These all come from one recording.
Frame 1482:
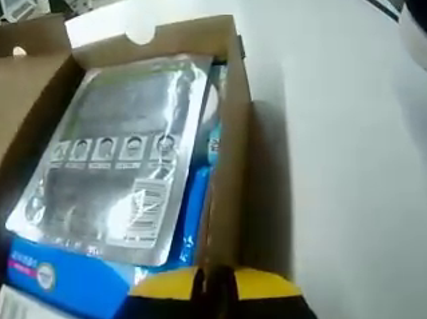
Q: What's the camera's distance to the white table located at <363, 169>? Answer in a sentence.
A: The z-distance from the camera to the white table located at <363, 169> is 19.4 cm.
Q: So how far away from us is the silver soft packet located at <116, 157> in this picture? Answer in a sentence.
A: The camera sees the silver soft packet located at <116, 157> at a depth of 17.1 cm.
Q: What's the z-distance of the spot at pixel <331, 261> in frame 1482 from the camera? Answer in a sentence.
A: The spot at pixel <331, 261> in frame 1482 sits 16.4 cm from the camera.
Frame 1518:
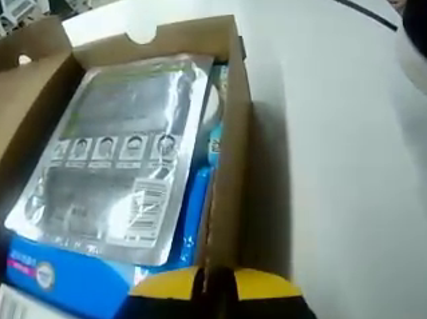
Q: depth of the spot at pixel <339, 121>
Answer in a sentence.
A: The distance from the camera to the spot at pixel <339, 121> is 22.6 cm.
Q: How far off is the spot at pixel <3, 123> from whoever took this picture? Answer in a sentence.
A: The spot at pixel <3, 123> appears at a camera distance of 18.3 cm.
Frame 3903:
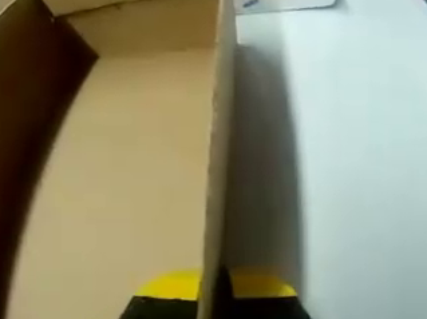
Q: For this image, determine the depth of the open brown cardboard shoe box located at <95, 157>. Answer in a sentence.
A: The range from the camera to the open brown cardboard shoe box located at <95, 157> is 16.6 cm.
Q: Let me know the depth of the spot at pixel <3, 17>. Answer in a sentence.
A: The distance between the lens and the spot at pixel <3, 17> is 13.8 cm.
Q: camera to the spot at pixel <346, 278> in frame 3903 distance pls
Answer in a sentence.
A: Relative to the camera, the spot at pixel <346, 278> in frame 3903 sits at a depth of 11.6 cm.
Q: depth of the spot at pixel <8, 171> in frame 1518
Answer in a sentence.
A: The distance between the lens and the spot at pixel <8, 171> in frame 1518 is 16.3 cm.
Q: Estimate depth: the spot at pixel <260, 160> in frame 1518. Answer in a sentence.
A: Looking through the camera, the spot at pixel <260, 160> in frame 1518 is about 22.4 cm away.
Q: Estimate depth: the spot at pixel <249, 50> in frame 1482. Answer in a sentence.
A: Relative to the camera, the spot at pixel <249, 50> in frame 1482 sits at a depth of 31.3 cm.
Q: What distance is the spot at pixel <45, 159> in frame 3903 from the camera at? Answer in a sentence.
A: The spot at pixel <45, 159> in frame 3903 is at a depth of 17.3 cm.
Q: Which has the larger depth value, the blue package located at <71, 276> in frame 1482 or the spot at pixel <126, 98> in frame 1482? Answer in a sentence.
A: Seen from the camera, of the blue package located at <71, 276> in frame 1482 and the spot at pixel <126, 98> in frame 1482 the further one is the spot at pixel <126, 98> in frame 1482.
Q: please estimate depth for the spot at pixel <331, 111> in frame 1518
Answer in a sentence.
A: The spot at pixel <331, 111> in frame 1518 lies at roughly 23.4 cm from the camera.
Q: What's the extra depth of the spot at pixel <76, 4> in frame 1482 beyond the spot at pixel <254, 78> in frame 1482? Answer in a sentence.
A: The spot at pixel <76, 4> in frame 1482 sits deeper in the scene than the spot at pixel <254, 78> in frame 1482, by 243.1 cm.
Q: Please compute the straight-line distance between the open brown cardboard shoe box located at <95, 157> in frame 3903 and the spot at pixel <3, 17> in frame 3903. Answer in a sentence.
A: The vector from the open brown cardboard shoe box located at <95, 157> in frame 3903 to the spot at pixel <3, 17> in frame 3903 has a length of 12.4 cm.
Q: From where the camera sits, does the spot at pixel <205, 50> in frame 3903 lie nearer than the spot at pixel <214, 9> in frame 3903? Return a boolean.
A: false
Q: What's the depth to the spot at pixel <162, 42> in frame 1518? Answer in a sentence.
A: The spot at pixel <162, 42> in frame 1518 has a depth from the camera of 21.3 cm.
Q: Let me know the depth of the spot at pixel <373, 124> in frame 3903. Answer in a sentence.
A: In camera coordinates, the spot at pixel <373, 124> in frame 3903 has a depth of 15.5 cm.
